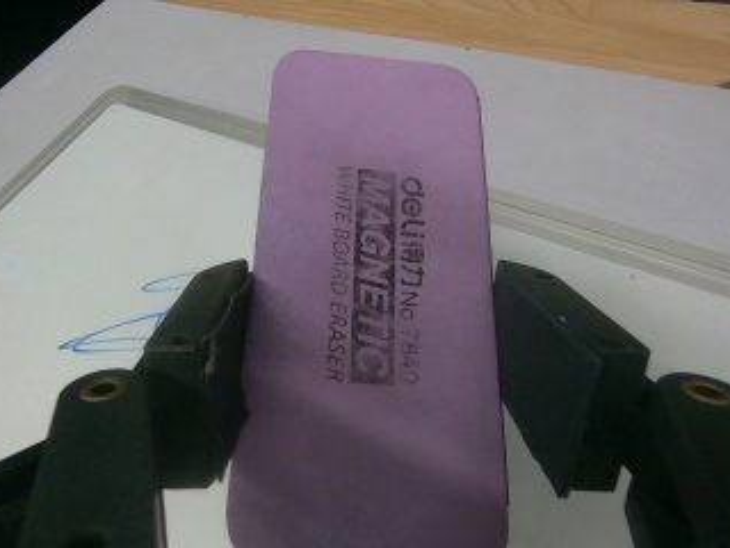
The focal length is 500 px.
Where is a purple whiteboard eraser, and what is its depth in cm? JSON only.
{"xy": [370, 464], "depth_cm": 8.4}
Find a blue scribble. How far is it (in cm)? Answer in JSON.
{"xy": [122, 336], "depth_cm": 24.7}
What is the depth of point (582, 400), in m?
0.069
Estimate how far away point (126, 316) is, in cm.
25.4
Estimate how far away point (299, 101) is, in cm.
10.9
